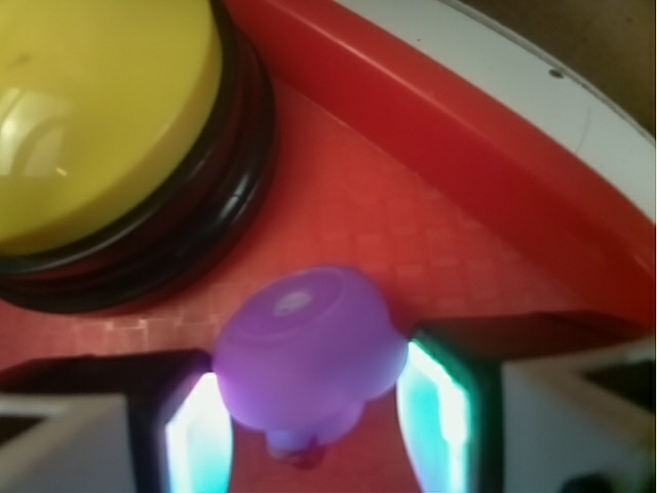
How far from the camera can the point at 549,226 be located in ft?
0.217

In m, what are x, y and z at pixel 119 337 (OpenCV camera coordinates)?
(-0.042, 0.019, 0.071)

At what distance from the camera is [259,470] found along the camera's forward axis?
0.065 m

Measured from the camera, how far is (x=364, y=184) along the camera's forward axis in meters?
0.080

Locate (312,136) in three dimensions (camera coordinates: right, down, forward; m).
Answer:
(0.000, -0.029, 0.084)

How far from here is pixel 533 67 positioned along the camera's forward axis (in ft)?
0.300

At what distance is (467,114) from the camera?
6.5 cm

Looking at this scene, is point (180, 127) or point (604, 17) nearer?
point (180, 127)

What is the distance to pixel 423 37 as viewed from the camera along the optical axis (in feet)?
0.306

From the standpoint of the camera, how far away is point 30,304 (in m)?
0.062

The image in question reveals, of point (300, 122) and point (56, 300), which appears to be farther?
point (300, 122)

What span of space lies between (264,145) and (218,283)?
0.104 feet

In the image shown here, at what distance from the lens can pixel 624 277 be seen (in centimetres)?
6.1

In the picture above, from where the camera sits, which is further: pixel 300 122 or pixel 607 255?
pixel 300 122

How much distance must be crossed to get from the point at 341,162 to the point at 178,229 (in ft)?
0.135

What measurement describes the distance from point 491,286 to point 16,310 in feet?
0.355

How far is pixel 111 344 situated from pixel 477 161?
86mm

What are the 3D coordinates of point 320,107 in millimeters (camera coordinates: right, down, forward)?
(2, -37, 85)

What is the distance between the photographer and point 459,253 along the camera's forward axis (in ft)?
0.249

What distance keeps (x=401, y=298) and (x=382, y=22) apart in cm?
8.0

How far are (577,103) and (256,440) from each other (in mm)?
119
